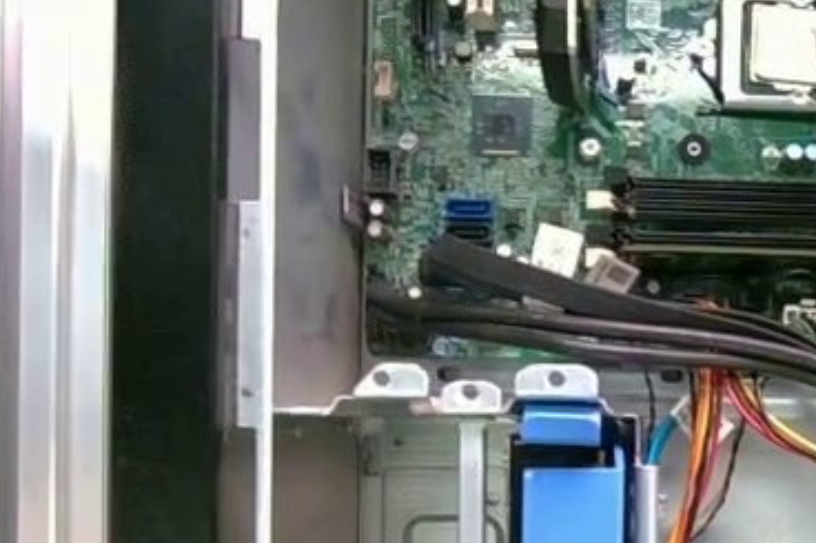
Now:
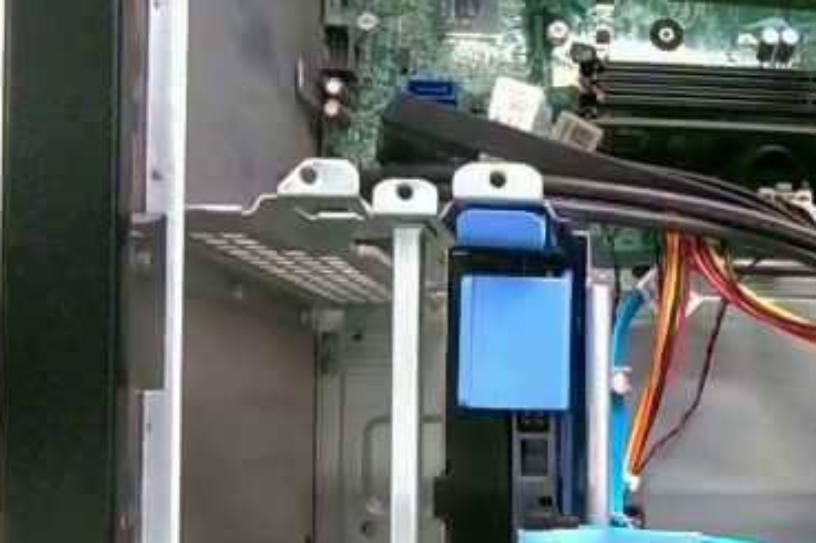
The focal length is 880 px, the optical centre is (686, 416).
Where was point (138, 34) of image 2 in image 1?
[229, 261]
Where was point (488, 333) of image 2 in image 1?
[549, 523]
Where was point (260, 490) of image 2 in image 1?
out of view
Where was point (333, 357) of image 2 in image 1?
[374, 459]
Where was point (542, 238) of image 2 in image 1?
[597, 435]
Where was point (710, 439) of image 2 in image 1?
[736, 533]
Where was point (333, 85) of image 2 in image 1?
[376, 206]
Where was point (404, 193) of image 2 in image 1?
[470, 394]
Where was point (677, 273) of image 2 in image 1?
[709, 402]
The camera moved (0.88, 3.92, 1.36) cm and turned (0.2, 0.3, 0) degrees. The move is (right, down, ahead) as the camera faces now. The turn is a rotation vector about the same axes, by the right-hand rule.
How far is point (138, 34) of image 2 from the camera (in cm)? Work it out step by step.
In image 1: (229, 261)
Lens distortion: small
Corrected for the turn = (229, 261) rotated by (-0.2, -0.3, 0) degrees = (223, 264)
Shift in y = 264 − 34 = 230 px
Pixels from centre = 264 − 416 = -152 px
Depth = (focal length × move down − pixels from centre × move ahead) / shift = (880 × 3.92 − (-152) × 1.36) / 230 = (3449.6 − (-206.72)) / 230 = 3656.32 / 230 = 15.9 cm
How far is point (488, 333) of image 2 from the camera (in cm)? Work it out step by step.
In image 1: (549, 523)
Lens distortion: small
Corrected for the turn = (549, 523) rotated by (-0.2, -0.3, 0) degrees = (544, 526)
Shift in y = 526 − 333 = 193 px
Pixels from centre = 526 − 416 = 110 px
Depth = (focal length × move down − pixels from centre × move ahead) / shift = (880 × 3.92 − 110 × 1.36) / 193 = (3449.6 − 149.6) / 193 = 3300 / 193 = 17.1 cm
